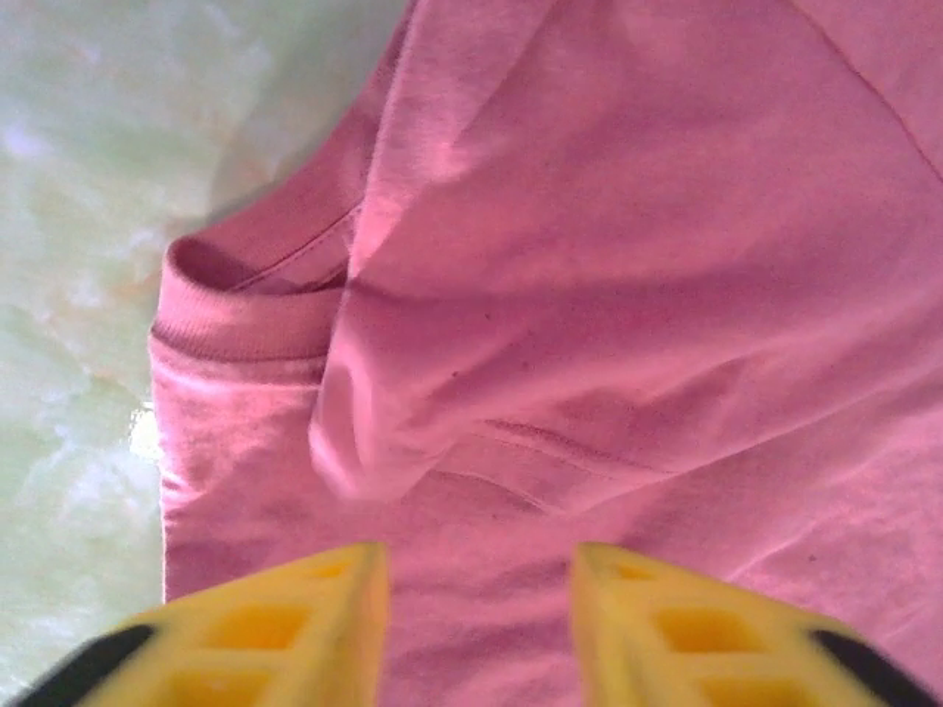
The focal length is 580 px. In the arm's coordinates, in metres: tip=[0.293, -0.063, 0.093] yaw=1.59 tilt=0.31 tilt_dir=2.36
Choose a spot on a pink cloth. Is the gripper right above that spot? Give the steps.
Pink cloth: pixel (597, 280)
Spot straight below the gripper: (422, 383)
Offset right in the image ≈ 0.054 m
Offset up in the image ≈ 0.027 m
Image right, in the arm's axes = (cos(yaw), sin(yaw)) = (cos(1.59), sin(1.59)) = (-0.019, 1.000)
Image up, in the arm's axes = (-sin(yaw), cos(yaw)) = (-1.000, -0.019)
Move = offset right × image right + offset up × image up = 0.054 × (-0.019, 1.000) + 0.027 × (-1.000, -0.019) = (-0.028, 0.053) m
Target = tip + move = (0.293, -0.063) + (-0.028, 0.053) = (0.265, -0.010) m
Length of the move = √((-0.028)² + 0.053²) = 0.060 m
Lined up (within 0.02 m)? 0.060 ≥ 0.02, so no
